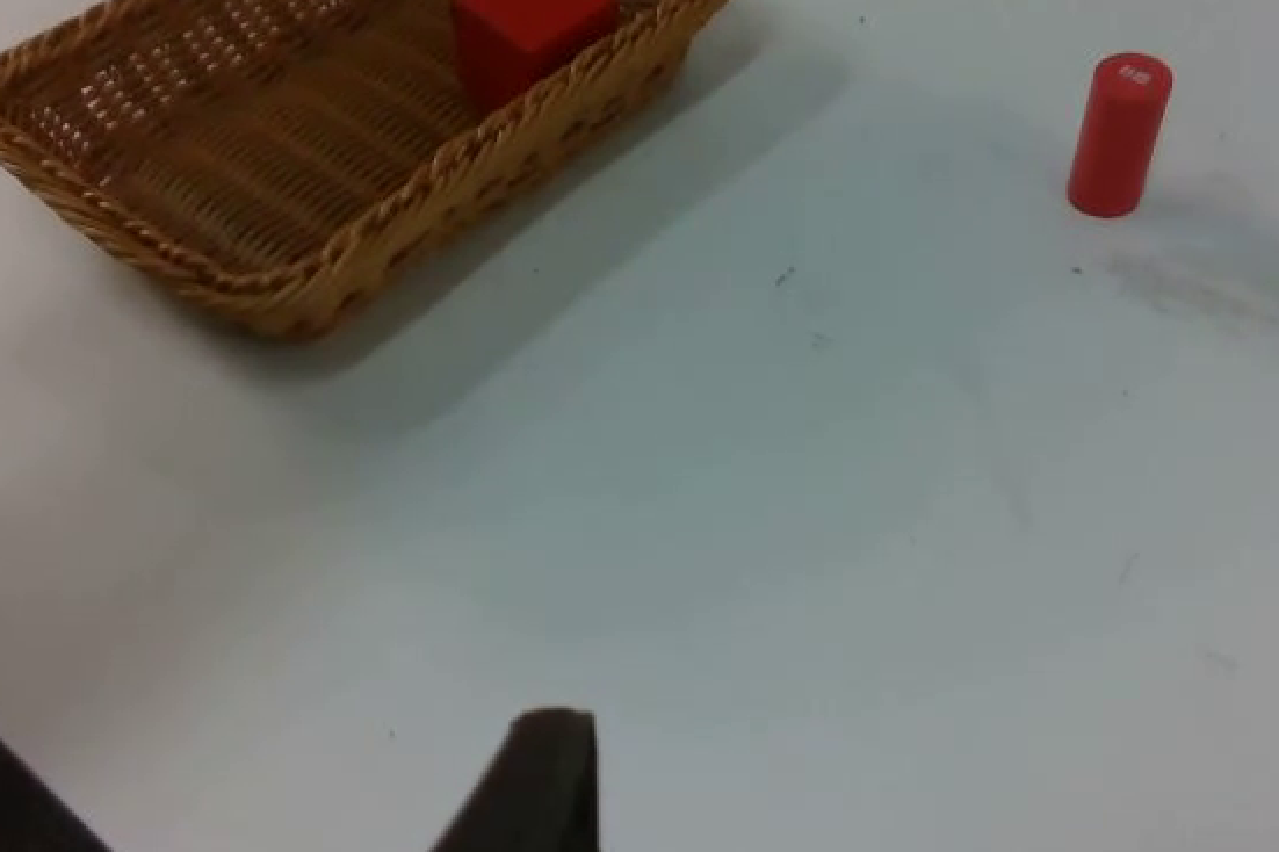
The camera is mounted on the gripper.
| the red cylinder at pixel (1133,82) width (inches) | 1.1 |
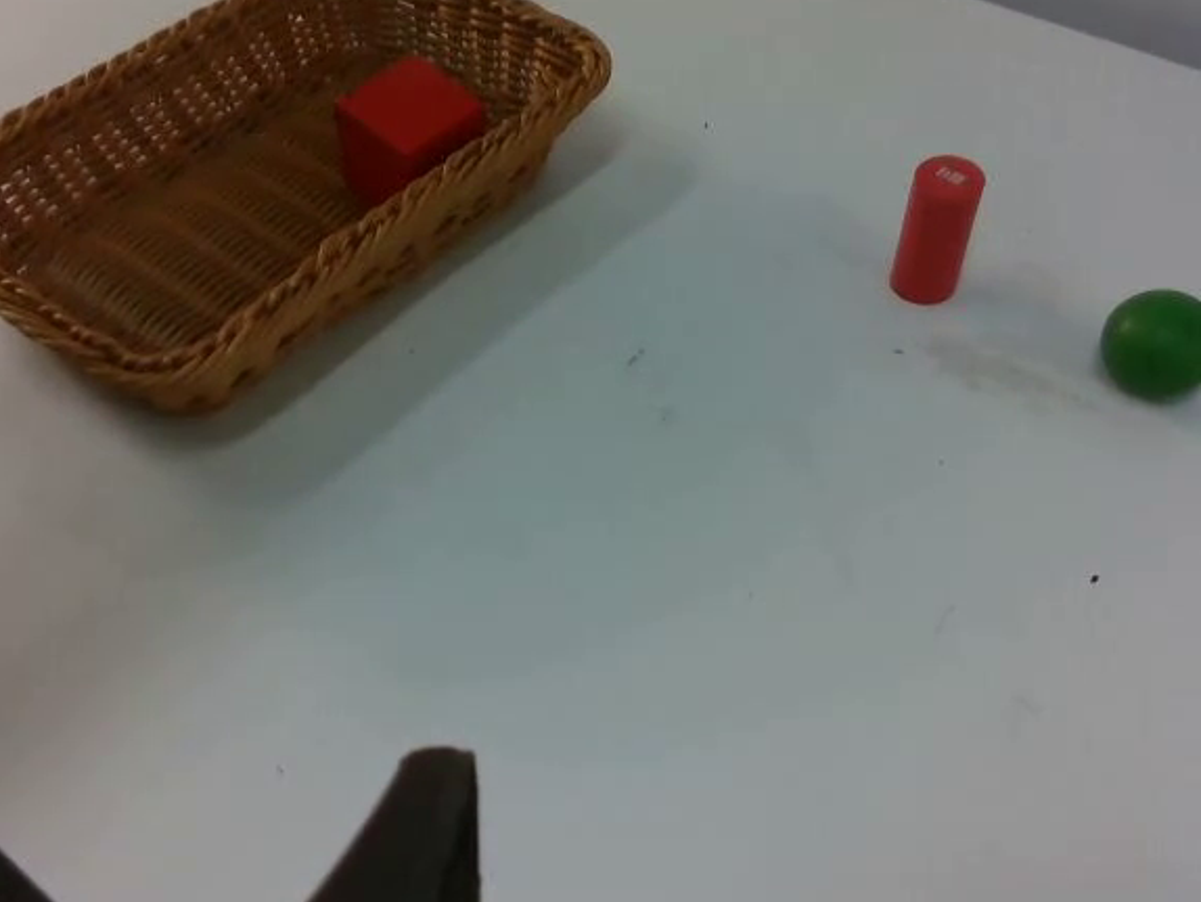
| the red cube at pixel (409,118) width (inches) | 2.6 |
